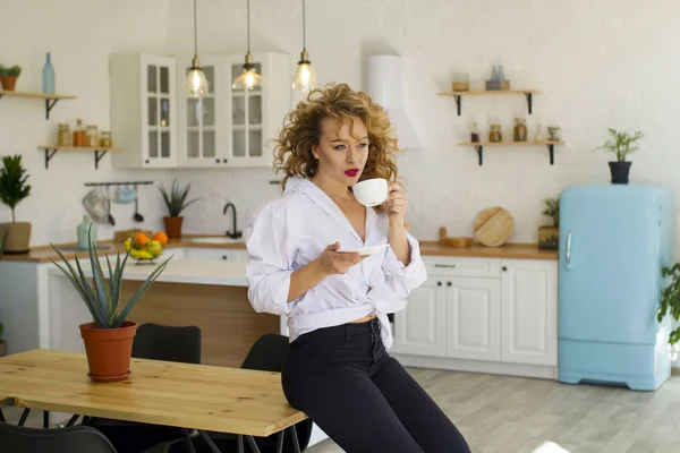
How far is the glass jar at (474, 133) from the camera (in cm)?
689.8
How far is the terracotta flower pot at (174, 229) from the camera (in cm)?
793.0
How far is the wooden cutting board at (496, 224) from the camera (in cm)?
682.8
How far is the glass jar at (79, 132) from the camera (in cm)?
702.3
